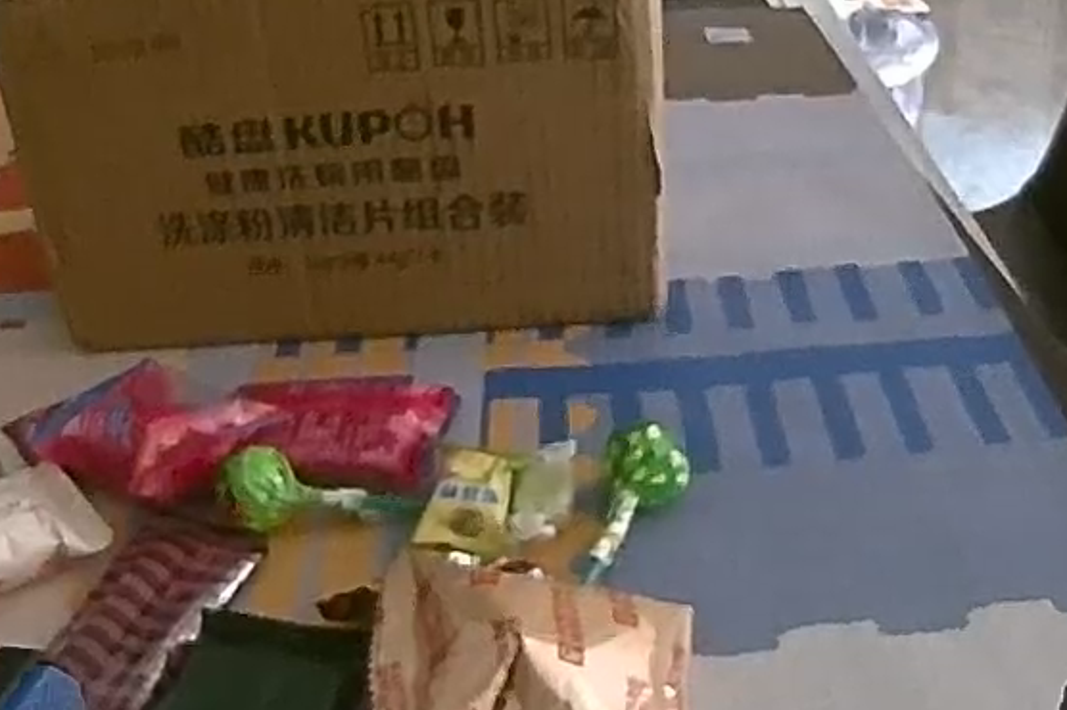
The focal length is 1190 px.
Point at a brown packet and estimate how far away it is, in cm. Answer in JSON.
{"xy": [570, 684], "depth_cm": 25.3}
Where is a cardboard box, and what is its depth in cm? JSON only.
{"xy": [304, 96], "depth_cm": 38.0}
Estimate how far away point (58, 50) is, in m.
0.37
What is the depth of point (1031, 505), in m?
0.34
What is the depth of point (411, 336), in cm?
43.8
